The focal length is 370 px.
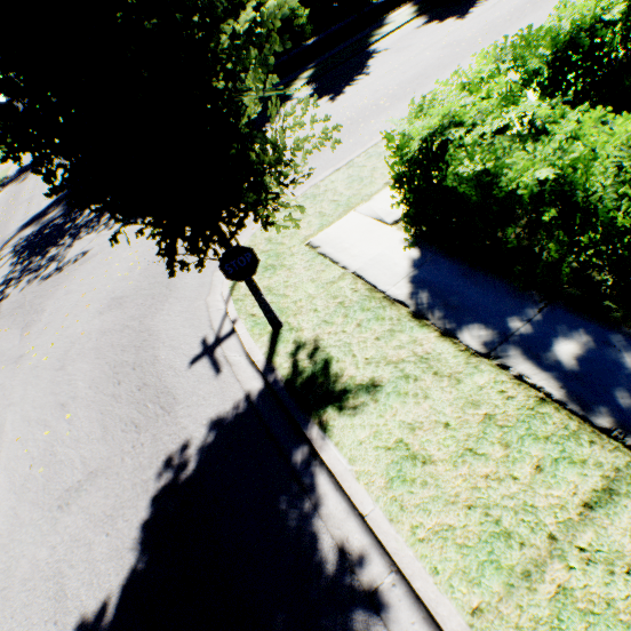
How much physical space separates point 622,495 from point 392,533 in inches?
72.7

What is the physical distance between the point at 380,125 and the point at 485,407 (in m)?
8.96

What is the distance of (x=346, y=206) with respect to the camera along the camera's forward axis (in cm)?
757

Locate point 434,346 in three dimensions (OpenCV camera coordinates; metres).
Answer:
(1.45, 0.39, 4.45)

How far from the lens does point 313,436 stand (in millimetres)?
4204

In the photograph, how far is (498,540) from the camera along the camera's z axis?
2.95m

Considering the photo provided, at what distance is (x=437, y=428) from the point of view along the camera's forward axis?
3.76m

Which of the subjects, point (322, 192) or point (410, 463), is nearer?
point (410, 463)

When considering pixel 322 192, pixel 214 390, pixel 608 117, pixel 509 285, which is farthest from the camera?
pixel 322 192

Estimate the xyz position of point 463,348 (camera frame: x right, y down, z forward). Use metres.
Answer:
(1.73, 0.39, 4.30)

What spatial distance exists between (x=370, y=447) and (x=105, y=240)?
38.0ft

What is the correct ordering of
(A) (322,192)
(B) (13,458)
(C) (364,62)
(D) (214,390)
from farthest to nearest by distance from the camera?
(C) (364,62) → (A) (322,192) → (B) (13,458) → (D) (214,390)

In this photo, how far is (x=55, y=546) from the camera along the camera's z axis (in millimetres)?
4542

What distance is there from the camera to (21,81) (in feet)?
11.0

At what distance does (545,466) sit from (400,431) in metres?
1.31

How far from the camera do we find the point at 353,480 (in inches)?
145

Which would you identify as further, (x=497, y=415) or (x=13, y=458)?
(x=13, y=458)

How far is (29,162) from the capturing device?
36922mm

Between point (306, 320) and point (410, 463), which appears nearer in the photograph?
point (410, 463)

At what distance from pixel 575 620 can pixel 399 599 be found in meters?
1.24

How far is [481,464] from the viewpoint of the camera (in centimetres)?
338

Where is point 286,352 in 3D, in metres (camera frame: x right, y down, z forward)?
(-0.43, 0.54, 5.30)

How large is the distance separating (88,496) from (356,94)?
44.9 ft
